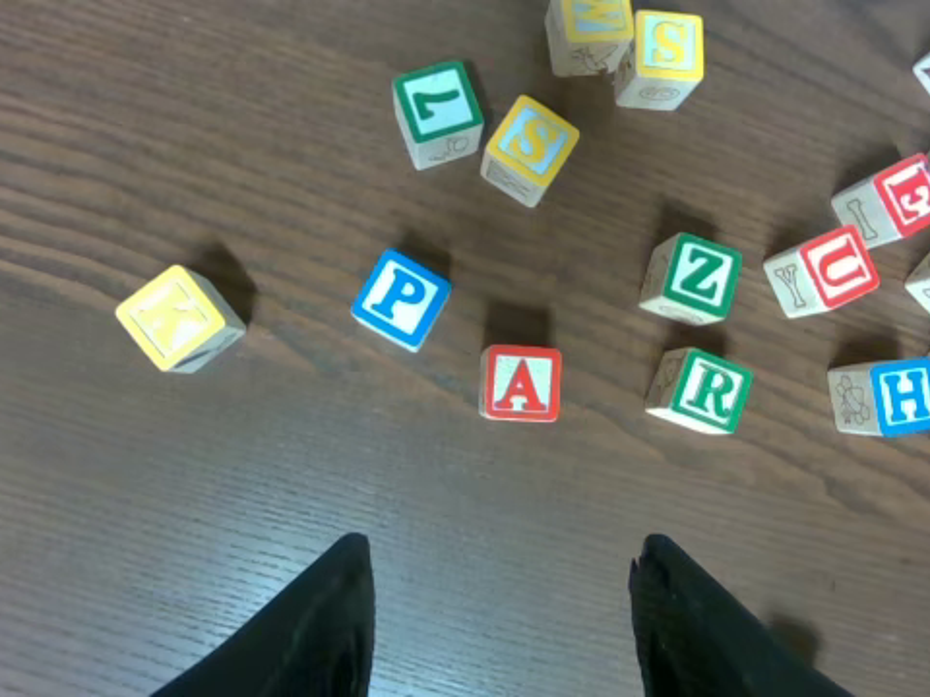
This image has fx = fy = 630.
What is the current distance between the fingertips and the blue-lettered cube near x=398, y=308? (Unit: m)
0.16 m
Relative to the gripper's current aim, how far over and up or down is the yellow cube near x=535, y=138? (Unit: m)
0.02 m right / 0.04 m up
